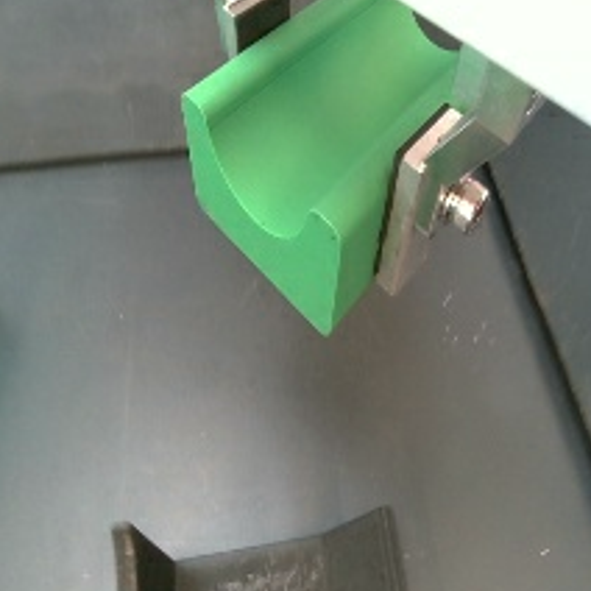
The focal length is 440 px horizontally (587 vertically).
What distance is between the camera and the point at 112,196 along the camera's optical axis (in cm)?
30.9

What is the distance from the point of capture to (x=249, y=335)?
0.873 feet

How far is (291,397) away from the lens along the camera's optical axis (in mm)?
251

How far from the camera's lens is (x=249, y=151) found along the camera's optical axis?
143 millimetres

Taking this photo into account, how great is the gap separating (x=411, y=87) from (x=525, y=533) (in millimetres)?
176

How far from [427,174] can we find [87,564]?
0.691ft

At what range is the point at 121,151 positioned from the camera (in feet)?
1.035

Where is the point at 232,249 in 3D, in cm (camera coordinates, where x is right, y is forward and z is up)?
(-4.2, 29.2, 2.3)

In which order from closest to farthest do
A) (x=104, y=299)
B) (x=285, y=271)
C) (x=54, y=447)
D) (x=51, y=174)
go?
(x=285, y=271)
(x=54, y=447)
(x=104, y=299)
(x=51, y=174)

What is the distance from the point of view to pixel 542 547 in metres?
0.220

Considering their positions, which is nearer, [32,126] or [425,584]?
[425,584]

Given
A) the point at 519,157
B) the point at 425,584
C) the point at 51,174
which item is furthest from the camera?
the point at 51,174

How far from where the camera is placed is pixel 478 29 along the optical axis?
6.8cm

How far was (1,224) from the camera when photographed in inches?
11.74

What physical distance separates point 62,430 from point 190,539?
87 millimetres

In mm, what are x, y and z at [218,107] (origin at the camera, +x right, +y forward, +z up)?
(-24, 135, 44)

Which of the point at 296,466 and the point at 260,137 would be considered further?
the point at 296,466

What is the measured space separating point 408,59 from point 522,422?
165 mm

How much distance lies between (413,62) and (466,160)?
0.291 ft

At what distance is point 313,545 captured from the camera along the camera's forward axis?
213 mm

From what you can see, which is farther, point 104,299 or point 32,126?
point 32,126

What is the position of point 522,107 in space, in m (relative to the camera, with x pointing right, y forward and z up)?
(0.049, 0.093, 0.031)

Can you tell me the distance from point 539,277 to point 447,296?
0.056m
